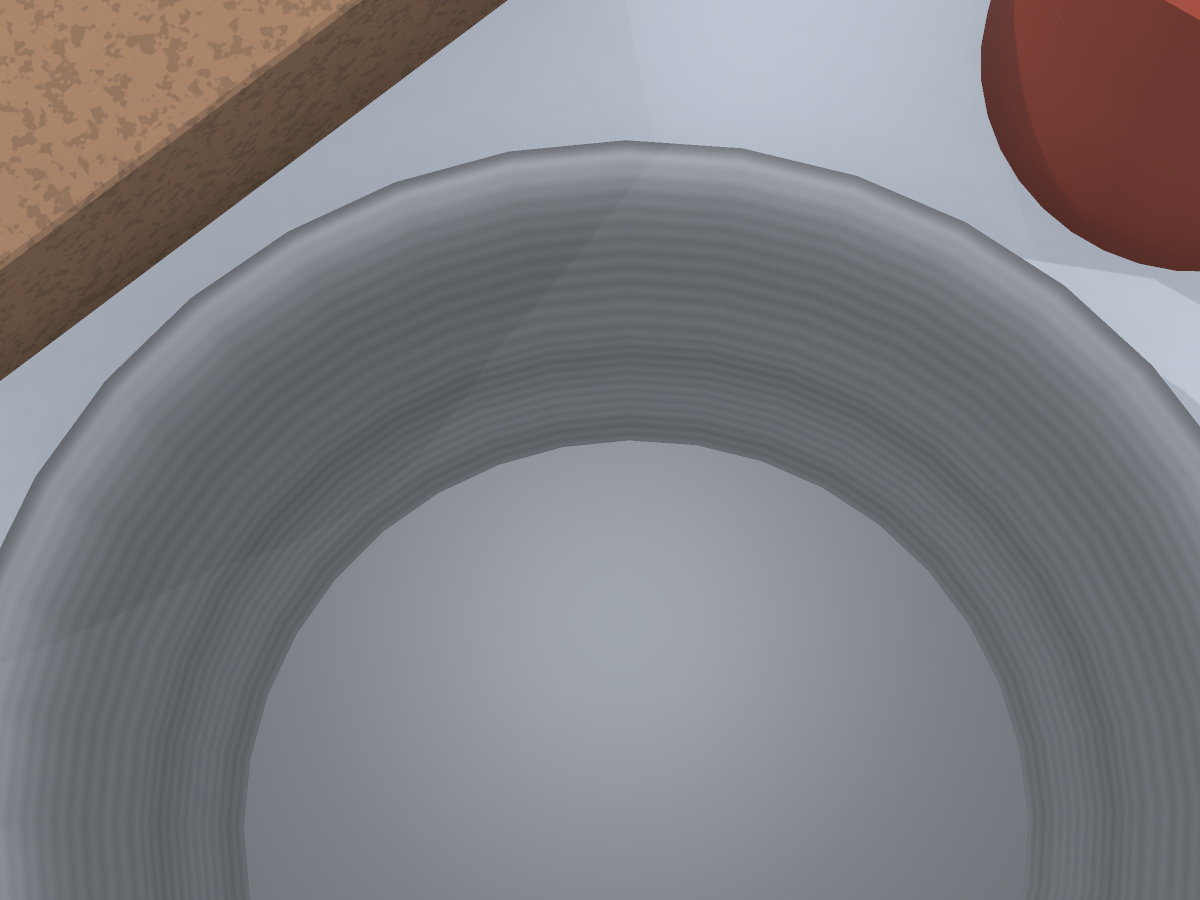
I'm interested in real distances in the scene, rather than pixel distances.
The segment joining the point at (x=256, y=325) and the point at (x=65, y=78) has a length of 4.9 cm.
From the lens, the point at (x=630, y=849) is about 60.6 cm away.
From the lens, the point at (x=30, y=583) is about 60.4 cm away.
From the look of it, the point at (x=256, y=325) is 61.4 cm from the camera.
